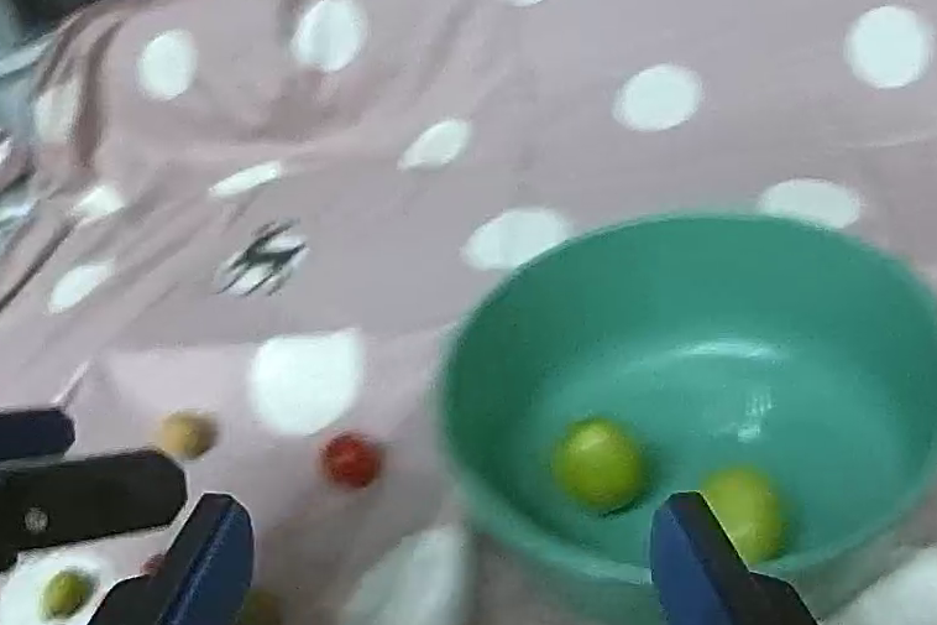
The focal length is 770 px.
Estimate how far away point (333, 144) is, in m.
0.73
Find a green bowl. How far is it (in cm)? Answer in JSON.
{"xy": [786, 350], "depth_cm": 34.7}
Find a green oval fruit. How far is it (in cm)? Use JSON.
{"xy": [601, 468], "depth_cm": 29.3}
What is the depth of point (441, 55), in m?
0.68
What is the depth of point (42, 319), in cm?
58.5
